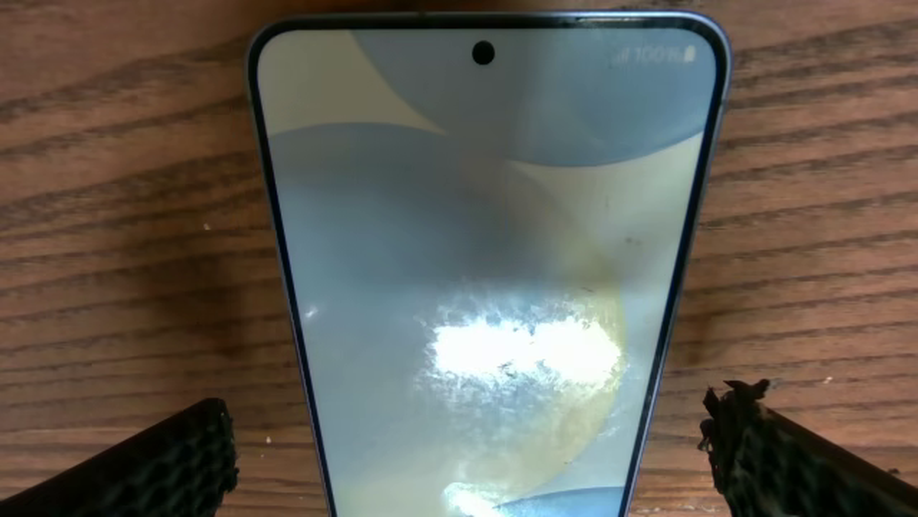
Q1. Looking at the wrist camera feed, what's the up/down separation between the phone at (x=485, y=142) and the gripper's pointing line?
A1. 5.6 cm up.

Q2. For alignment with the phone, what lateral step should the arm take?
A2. 0.5 cm to the right.

